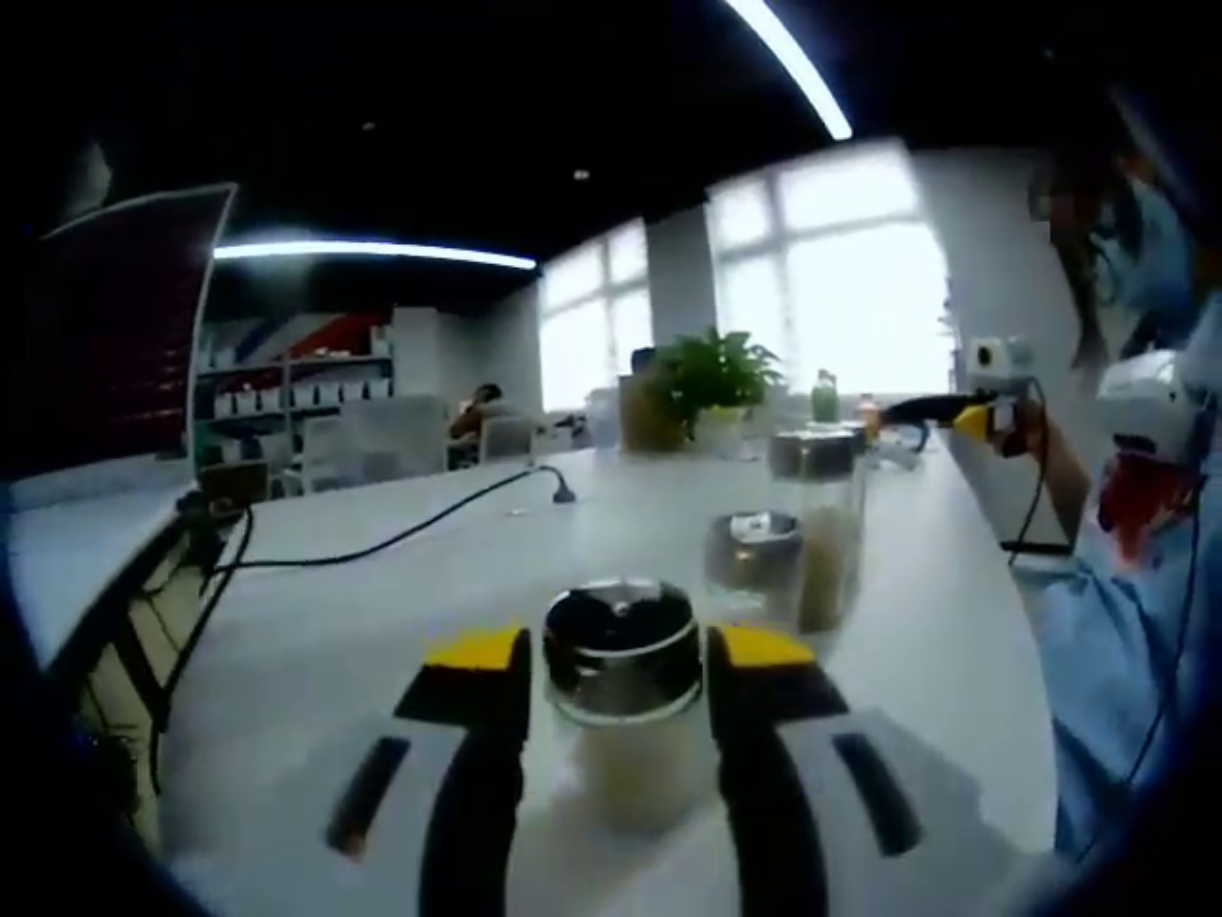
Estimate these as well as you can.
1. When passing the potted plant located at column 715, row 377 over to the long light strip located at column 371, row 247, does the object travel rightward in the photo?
No
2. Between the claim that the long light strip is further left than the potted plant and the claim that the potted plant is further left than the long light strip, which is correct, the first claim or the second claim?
The first claim
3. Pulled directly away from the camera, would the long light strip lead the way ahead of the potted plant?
Yes
